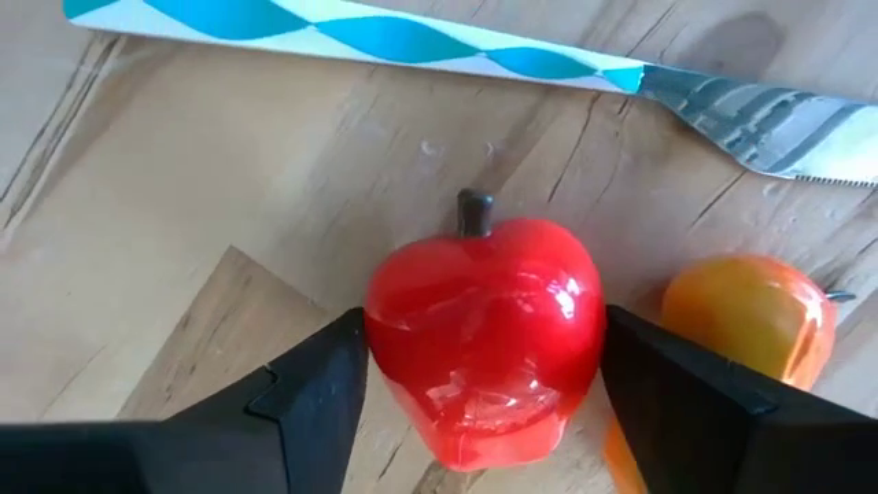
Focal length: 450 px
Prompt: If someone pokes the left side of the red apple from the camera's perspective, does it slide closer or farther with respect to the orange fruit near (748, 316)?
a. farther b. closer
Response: b.

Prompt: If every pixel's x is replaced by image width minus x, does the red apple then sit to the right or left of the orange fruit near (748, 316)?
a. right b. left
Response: a.

